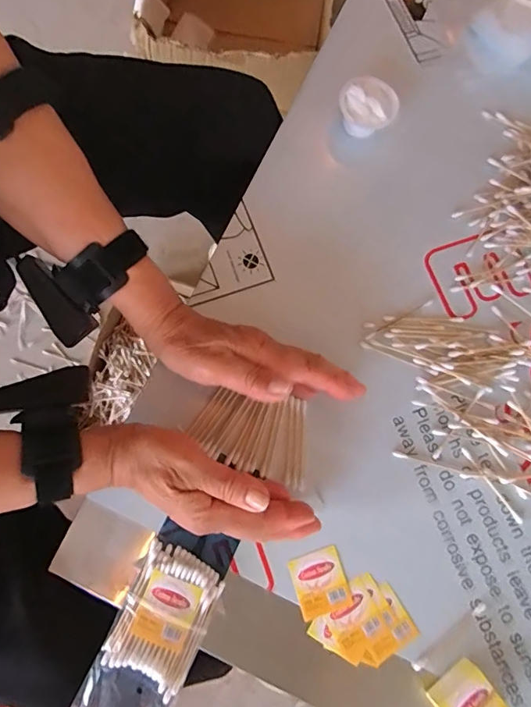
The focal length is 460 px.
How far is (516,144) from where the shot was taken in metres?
0.449

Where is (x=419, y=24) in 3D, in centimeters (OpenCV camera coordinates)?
(16.0, -34.4, 46.8)

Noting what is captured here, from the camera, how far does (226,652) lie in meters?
0.350

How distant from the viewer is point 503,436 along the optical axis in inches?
15.40

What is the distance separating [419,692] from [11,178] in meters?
0.461

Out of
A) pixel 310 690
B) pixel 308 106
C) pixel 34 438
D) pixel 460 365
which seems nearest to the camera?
pixel 34 438

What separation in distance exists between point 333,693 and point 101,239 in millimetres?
365

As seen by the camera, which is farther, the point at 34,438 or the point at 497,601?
the point at 497,601

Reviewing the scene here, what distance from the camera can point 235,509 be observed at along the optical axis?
30.4 cm

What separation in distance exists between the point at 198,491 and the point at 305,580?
5.19 inches

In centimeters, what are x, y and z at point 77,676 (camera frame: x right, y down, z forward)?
(-13.3, 22.6, 32.8)

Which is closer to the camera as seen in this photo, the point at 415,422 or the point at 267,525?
the point at 267,525

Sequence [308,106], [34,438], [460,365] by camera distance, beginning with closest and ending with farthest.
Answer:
[34,438] < [460,365] < [308,106]

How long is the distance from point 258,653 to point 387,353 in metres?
0.253

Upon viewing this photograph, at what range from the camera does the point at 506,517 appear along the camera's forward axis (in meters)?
0.390

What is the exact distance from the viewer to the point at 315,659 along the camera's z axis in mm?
356

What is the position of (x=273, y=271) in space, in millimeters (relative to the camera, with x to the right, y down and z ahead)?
(6, -74, 406)

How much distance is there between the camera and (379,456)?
1.275ft

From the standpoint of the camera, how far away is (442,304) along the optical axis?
1.368 feet

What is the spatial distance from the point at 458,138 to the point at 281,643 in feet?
1.554

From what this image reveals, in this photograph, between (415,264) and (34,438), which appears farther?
(415,264)

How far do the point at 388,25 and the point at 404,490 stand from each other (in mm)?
470

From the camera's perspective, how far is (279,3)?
985mm
